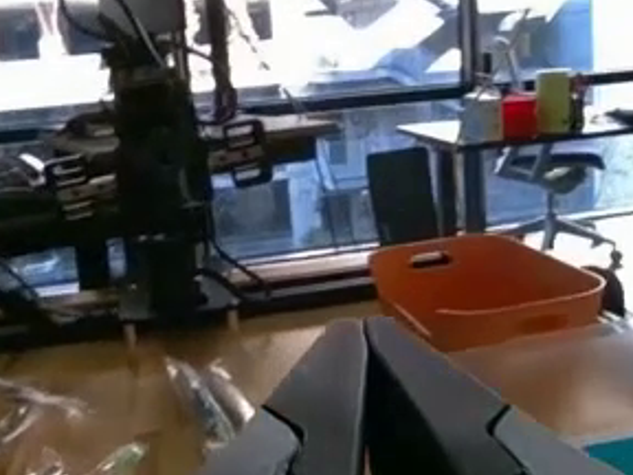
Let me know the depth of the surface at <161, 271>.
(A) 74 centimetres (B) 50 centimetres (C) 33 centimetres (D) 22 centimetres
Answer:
A
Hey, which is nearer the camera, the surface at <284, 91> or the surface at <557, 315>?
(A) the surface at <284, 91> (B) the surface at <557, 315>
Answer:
B
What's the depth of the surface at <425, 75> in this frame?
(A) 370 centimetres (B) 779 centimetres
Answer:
A
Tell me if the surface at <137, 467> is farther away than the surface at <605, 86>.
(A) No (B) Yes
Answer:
A
